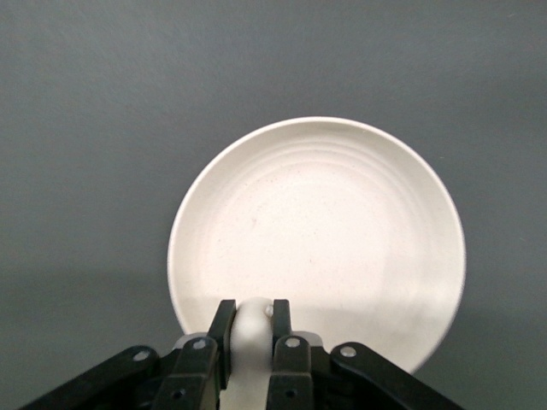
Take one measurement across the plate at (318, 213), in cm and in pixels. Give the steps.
Real span ≈ 19.4 cm
Edge pixels: (179, 210), (464, 260)
Apparent span = √((464 − 179)² + (260 − 210)²) = 289 px
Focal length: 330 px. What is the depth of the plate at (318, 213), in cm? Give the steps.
Depth = focal length × real span ÷ apparent span = 330 × 19.4 ÷ 289 = 22.2 cm
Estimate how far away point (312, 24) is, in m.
0.231
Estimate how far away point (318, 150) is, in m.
0.230
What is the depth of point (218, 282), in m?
0.244
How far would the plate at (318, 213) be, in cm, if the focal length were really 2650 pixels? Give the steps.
Depth = focal length × real span ÷ apparent span = 2650 × 19.4 ÷ 289 = 177.9 cm
